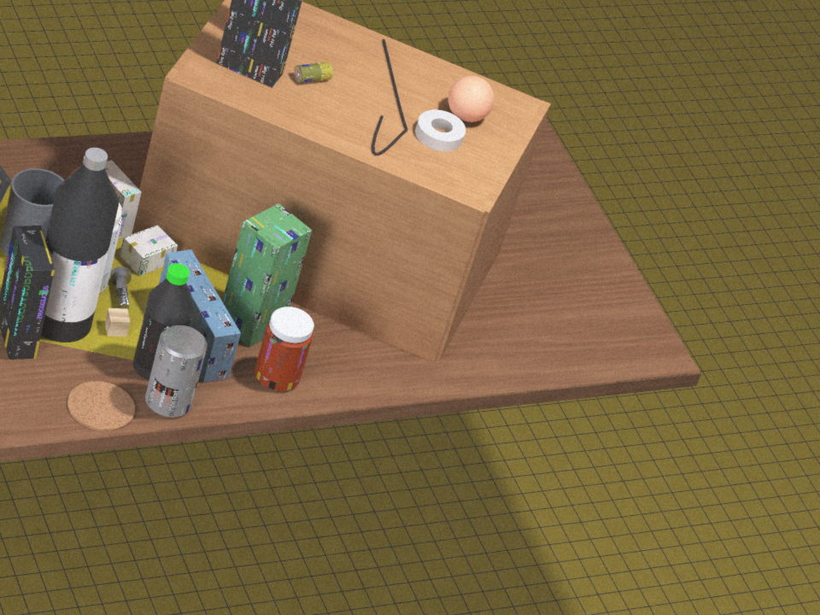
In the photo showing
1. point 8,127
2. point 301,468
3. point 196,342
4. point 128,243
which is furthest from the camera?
point 8,127

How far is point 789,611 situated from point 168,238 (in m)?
1.590

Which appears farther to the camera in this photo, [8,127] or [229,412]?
[8,127]

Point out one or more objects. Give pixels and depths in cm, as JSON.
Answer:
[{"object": "block", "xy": [117, 322], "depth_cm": 403.9}, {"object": "bottle", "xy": [163, 315], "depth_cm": 392.7}]

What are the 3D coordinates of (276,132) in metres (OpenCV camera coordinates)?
(-0.189, -0.247, 4.029)

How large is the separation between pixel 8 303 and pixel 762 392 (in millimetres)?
2087

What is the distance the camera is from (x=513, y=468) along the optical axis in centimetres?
529.3

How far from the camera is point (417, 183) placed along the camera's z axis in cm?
400.1

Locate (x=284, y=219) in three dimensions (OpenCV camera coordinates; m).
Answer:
(-0.177, -0.124, 4.032)

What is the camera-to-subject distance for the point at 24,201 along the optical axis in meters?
4.051

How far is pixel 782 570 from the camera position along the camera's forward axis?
526.4 centimetres

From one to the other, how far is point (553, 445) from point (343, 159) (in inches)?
58.04

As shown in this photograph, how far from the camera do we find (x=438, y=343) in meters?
4.154

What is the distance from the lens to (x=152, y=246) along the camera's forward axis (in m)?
4.163

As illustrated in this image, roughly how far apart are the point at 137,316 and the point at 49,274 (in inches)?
9.76

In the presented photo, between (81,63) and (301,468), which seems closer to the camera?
(301,468)

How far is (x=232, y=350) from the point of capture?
13.153ft

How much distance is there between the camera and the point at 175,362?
12.760ft
